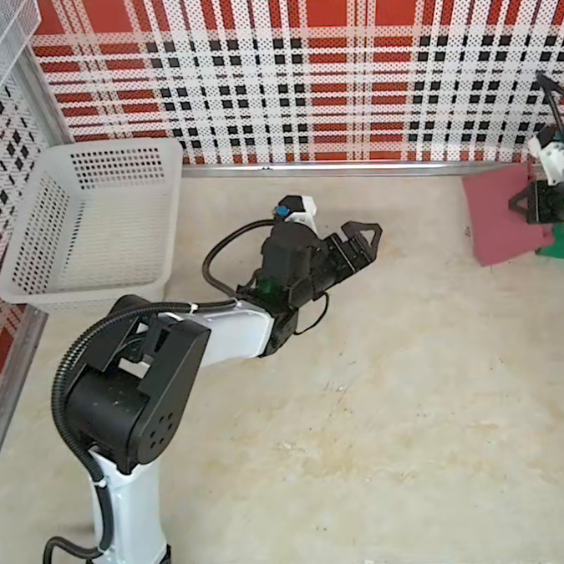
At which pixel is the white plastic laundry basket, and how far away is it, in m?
(97, 220), 1.159 m
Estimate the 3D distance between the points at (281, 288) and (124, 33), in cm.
57.5
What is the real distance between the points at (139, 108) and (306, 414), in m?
0.665
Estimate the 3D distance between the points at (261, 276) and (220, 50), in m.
0.492
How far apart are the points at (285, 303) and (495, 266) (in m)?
0.451
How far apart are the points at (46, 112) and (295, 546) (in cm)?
85.3
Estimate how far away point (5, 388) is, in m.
0.995
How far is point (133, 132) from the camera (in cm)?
121.2
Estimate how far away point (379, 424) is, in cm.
90.3
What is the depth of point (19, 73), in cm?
104.7
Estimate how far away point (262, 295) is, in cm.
79.2
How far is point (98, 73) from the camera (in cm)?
110.0
